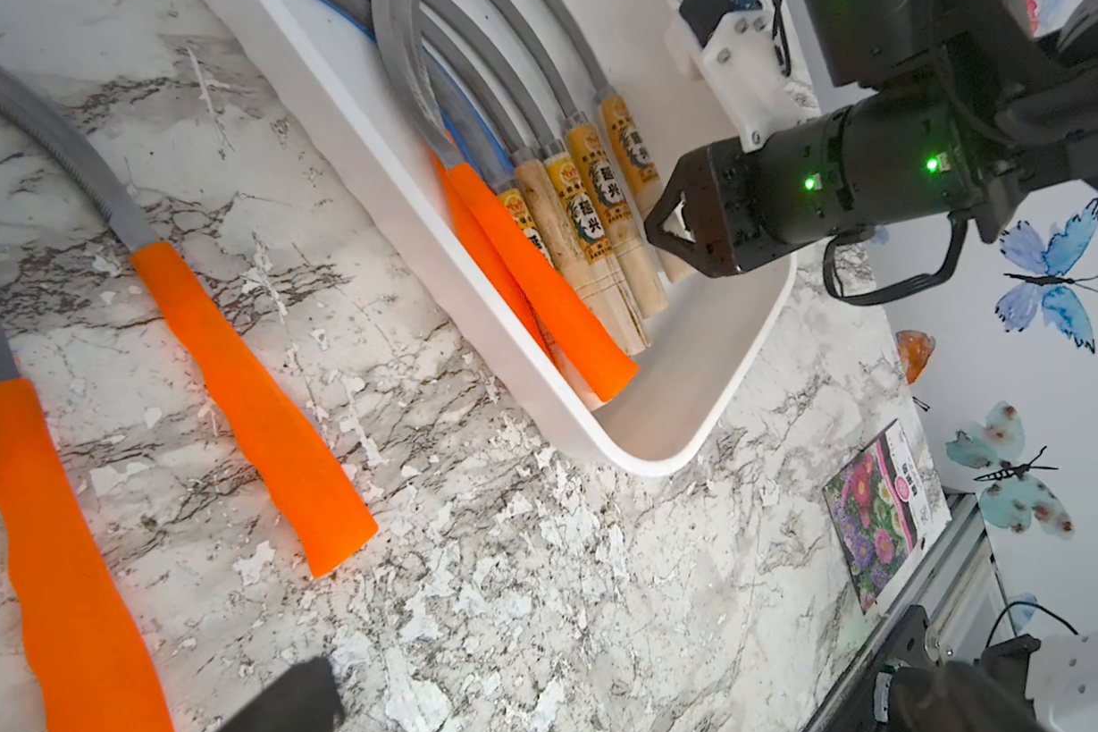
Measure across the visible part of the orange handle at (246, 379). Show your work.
Physical size ≈ 14.4 cm
Edge pixels: (167, 244), (349, 556)
Size in the image = √((349 − 167)² + (556 − 244)²) = 361 px
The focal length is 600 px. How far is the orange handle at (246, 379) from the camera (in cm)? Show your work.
Distance from the camera = focal length × physical size ÷ size in the image = 600 × 14.4 ÷ 361 = 23.9 cm
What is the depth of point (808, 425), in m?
0.541
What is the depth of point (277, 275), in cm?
28.2
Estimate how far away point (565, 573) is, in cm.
35.0
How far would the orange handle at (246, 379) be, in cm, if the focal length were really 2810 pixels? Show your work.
Distance from the camera = focal length × physical size ÷ size in the image = 2810 × 14.4 ÷ 361 = 112.1 cm
